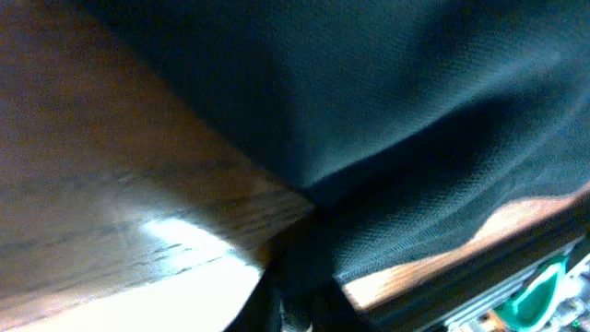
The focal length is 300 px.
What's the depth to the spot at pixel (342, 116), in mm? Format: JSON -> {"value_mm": 63}
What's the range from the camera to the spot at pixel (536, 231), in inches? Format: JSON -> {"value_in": 8.2}
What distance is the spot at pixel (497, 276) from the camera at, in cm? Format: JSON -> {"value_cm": 18.4}
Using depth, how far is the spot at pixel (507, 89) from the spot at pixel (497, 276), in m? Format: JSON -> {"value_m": 0.156}
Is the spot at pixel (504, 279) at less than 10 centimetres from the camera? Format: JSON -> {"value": false}
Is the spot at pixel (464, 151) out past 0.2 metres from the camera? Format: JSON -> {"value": false}
